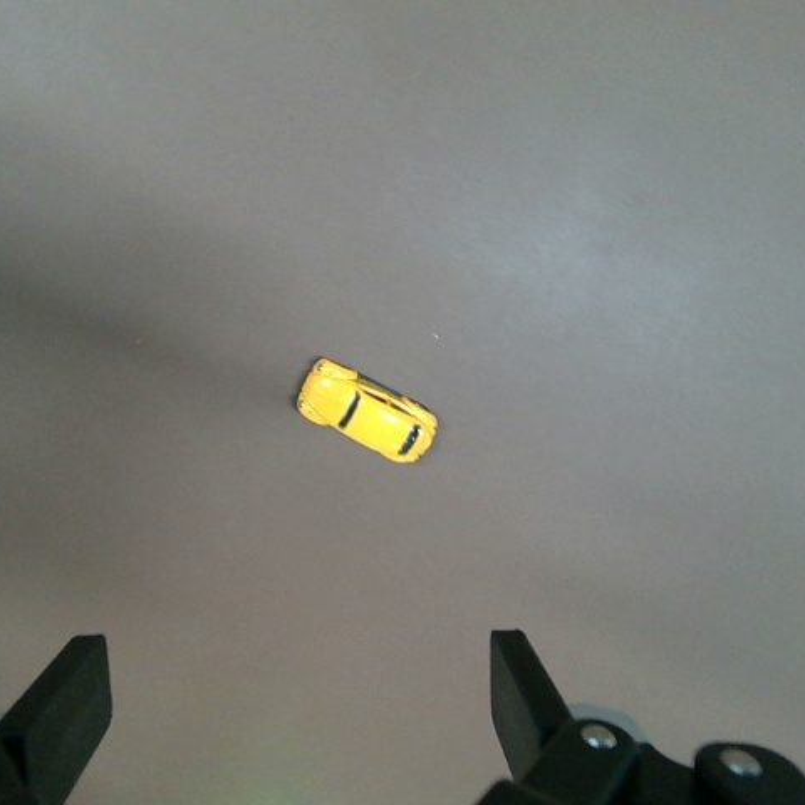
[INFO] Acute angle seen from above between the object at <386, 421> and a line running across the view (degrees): 27
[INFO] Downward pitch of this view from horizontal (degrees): 75
